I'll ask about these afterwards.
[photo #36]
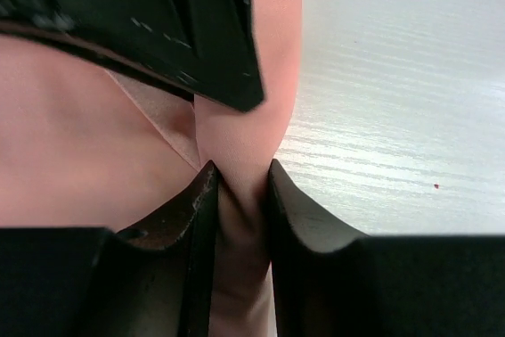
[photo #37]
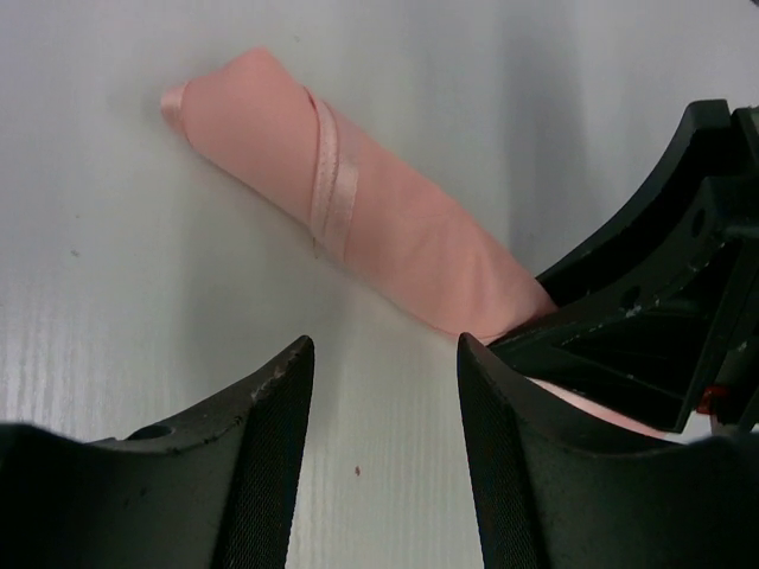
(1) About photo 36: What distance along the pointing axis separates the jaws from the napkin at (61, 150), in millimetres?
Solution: 9 mm.
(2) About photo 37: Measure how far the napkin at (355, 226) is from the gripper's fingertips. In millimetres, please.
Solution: 51 mm.
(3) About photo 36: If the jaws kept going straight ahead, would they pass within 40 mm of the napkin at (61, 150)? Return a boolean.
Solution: False
